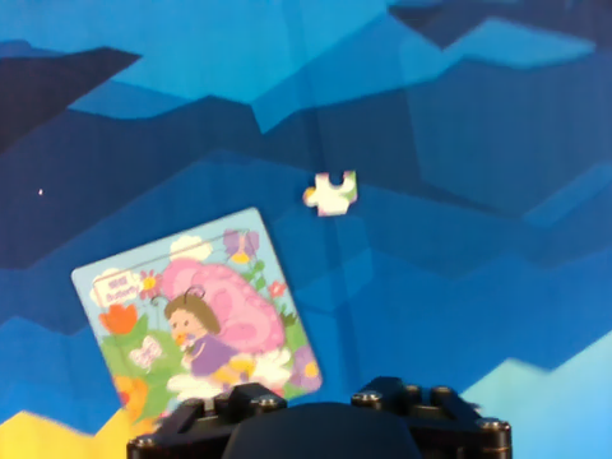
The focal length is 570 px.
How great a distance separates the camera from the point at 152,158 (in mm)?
437

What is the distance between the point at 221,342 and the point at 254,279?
5.5cm

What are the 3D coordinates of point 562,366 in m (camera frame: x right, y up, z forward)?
(0.197, -0.105, 0.436)

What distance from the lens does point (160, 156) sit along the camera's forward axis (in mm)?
437

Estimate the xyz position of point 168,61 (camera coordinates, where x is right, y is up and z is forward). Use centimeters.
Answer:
(-10.1, 12.4, 43.2)

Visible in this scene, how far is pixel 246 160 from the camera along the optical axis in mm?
435

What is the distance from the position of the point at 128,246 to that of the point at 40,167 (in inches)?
3.43

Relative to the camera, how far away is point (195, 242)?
1.433 feet

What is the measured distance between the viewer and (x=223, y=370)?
446mm

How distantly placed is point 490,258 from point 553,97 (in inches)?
5.03

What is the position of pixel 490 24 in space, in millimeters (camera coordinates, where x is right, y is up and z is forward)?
(136, 150, 423)

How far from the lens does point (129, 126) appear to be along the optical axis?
436 millimetres

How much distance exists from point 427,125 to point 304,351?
19.5 centimetres

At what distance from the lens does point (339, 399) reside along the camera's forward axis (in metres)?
0.445

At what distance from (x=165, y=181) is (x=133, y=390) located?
16.4 centimetres

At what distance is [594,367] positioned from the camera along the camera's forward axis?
434 mm

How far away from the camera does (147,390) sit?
45.0 centimetres

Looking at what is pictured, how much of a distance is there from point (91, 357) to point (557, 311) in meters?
0.359
